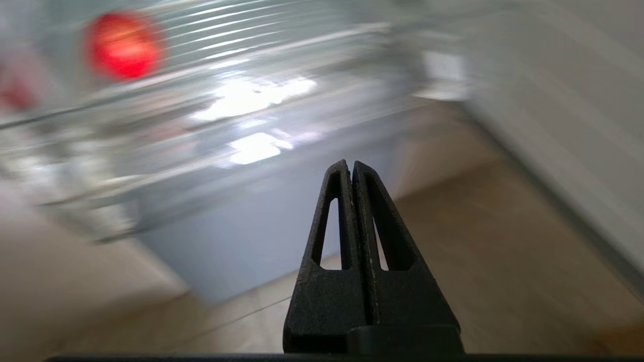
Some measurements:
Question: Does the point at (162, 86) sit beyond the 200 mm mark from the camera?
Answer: Yep.

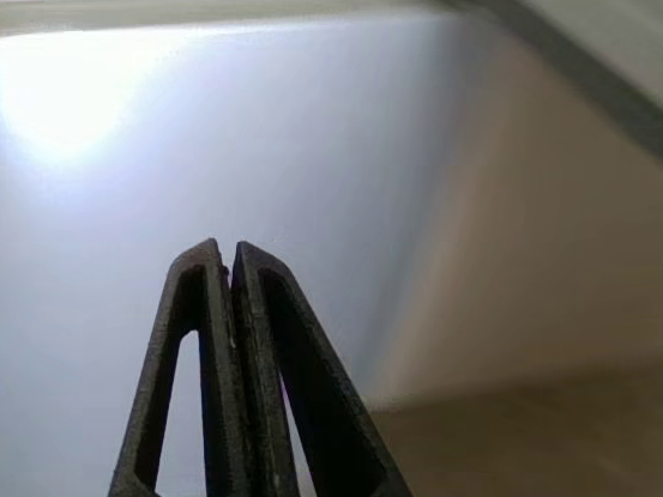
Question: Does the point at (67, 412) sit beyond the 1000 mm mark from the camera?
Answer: Nope.

